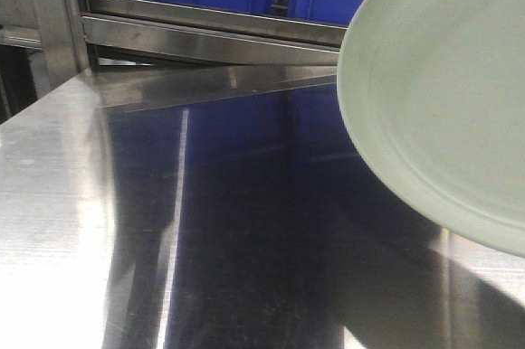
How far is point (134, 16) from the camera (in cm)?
69.4
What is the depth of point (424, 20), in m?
0.31
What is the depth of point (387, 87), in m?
0.29
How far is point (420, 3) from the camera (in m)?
0.31
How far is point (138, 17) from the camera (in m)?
0.69
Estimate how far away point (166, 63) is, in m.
0.75
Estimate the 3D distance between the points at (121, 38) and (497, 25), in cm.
52.6
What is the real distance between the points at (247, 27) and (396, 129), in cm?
46.0
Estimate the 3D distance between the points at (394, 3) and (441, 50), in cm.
4.7
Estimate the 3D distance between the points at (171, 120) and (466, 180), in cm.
65.8
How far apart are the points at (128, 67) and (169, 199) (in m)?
0.47
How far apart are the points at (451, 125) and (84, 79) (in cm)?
57.8
